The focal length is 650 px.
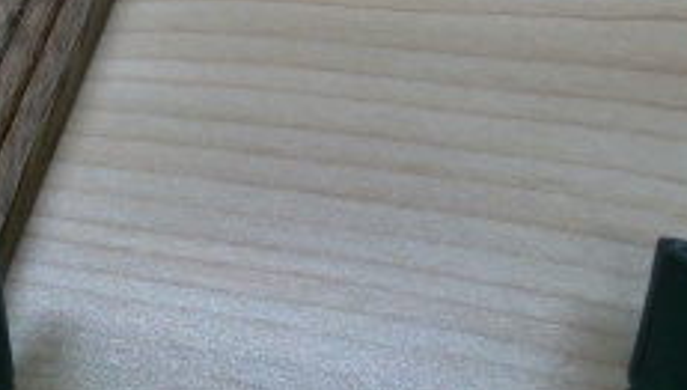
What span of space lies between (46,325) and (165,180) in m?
0.03

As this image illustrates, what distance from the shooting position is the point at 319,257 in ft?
0.35

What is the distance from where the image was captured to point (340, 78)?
12.3 cm

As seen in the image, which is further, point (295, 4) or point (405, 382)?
point (295, 4)

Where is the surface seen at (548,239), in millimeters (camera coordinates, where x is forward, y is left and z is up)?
(112, -33, -7)

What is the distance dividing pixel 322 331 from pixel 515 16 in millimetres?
77

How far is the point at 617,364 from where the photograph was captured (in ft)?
0.34

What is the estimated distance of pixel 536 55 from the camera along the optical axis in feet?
0.43

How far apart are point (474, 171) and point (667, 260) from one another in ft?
0.13

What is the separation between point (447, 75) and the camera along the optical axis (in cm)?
12.7

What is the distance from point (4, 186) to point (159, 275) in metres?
0.03

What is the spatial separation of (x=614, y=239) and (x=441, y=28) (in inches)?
2.02

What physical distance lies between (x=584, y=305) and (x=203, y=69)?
7.8cm

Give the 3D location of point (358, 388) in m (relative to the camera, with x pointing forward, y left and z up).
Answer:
(0.096, -0.002, -0.029)

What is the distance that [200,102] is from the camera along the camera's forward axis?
11.8 cm

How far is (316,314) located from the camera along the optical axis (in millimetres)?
101

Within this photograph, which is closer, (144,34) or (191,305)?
(191,305)

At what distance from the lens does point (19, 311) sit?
0.10 meters

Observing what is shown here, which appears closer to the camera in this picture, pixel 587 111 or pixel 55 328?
pixel 55 328

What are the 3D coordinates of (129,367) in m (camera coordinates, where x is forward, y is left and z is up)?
(0.093, 0.032, -0.026)

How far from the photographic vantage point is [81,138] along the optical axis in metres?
0.11
